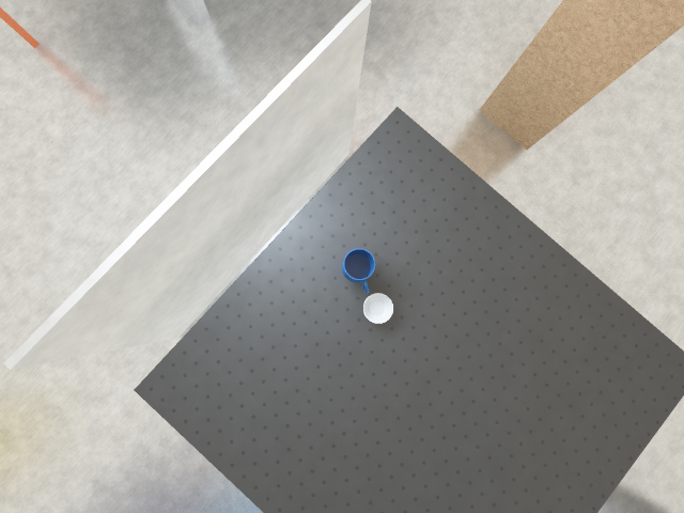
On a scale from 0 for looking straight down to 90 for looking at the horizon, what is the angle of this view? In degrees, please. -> 7 deg.
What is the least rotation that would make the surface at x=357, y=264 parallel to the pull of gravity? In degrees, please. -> 90 deg.
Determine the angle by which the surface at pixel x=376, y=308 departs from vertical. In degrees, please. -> 89 deg.
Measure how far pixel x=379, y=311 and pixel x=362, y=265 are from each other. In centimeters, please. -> 14.0 centimetres.
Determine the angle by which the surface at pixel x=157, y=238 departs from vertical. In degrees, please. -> 0 deg.
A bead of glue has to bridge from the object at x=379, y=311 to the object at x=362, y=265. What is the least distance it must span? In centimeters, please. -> 1.3 centimetres.
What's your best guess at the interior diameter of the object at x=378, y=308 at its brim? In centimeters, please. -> 8.0 centimetres.
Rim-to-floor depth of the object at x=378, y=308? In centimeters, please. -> 2.8 centimetres.
